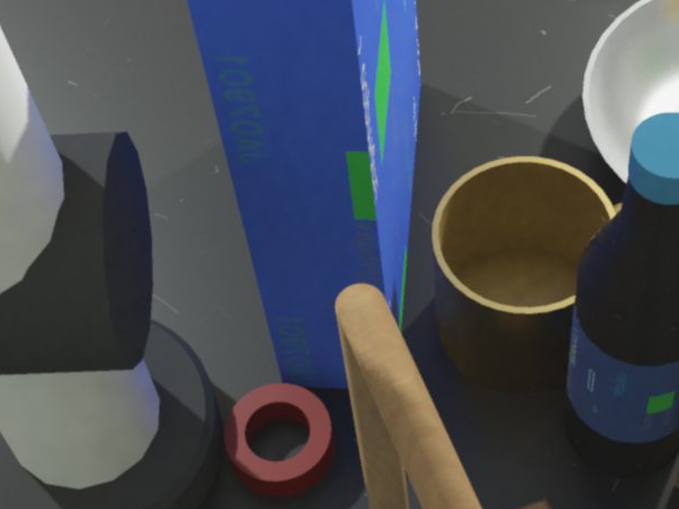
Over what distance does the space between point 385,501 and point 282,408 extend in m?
0.17

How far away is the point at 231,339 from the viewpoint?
0.80 metres

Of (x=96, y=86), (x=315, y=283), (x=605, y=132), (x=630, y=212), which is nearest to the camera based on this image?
(x=630, y=212)

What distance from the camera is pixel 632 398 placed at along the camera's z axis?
0.67 meters

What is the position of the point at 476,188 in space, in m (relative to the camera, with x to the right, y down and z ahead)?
(0.067, -0.032, 0.749)

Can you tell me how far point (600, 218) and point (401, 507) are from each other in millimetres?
200

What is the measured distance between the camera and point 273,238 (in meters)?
0.66

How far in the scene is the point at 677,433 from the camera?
711mm

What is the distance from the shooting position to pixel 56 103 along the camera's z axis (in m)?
0.89

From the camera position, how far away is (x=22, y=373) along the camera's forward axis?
23.95 inches

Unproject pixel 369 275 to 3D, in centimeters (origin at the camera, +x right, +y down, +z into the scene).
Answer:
(1.3, 0.9, 67.7)

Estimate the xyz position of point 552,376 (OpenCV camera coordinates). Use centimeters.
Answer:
(10.5, 6.0, 75.2)

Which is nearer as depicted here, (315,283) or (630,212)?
(630,212)

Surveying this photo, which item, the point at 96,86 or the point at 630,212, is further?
the point at 96,86

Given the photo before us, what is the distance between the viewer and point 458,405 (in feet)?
2.51

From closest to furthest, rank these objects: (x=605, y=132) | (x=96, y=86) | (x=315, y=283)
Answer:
(x=315, y=283), (x=605, y=132), (x=96, y=86)

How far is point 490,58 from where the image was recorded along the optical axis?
2.885 feet

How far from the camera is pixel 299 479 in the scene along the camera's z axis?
73.5cm

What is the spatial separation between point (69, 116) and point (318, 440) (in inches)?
10.38

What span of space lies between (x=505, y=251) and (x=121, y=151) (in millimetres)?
268

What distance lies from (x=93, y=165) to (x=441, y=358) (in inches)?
10.36

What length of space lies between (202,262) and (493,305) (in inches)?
7.45
